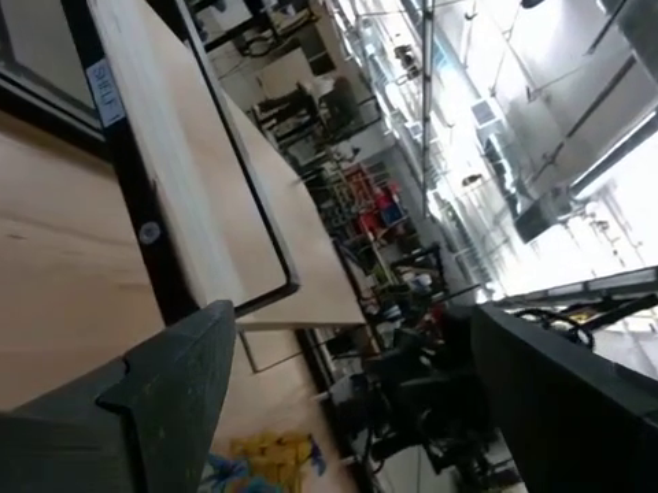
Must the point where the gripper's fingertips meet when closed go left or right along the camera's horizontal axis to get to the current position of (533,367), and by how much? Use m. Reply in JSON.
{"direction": "right", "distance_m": 0.030}

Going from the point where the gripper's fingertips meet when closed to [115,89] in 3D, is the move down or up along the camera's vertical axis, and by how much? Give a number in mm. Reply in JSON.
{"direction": "up", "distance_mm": 80}

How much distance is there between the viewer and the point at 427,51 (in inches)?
163.41

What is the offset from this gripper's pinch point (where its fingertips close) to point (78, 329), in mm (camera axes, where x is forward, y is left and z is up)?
(193, 181, -38)

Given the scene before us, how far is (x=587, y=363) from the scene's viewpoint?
0.246 feet

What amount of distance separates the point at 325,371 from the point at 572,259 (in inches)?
148.11

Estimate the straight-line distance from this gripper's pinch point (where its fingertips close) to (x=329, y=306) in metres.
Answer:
0.268

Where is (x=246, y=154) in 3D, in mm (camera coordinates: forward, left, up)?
(155, 29, 32)

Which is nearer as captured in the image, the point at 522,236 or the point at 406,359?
the point at 406,359

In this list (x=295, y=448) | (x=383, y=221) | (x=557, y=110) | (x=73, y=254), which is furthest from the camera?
(x=383, y=221)

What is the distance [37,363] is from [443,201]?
13.797ft

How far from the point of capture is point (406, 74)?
4.205 meters

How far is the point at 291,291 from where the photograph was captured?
5.69 inches

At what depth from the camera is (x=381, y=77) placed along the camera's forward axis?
13.800 feet

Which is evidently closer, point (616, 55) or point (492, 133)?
point (616, 55)

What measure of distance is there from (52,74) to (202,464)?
43.3cm

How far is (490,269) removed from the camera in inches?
164.32

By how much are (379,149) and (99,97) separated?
165.80 inches

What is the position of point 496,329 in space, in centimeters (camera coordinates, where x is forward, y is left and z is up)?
(9.6, -3.6, -1.8)

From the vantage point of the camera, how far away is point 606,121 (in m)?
3.124

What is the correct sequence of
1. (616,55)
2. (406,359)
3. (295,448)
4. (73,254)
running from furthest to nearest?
(616,55), (406,359), (295,448), (73,254)

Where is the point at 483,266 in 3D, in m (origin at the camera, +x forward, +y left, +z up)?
(4.184, -1.441, -0.186)

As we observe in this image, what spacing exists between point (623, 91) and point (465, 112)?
148.8 cm

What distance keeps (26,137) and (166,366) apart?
36.5cm

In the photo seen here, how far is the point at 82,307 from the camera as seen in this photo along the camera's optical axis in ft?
1.039

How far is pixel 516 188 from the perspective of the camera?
13.515 ft
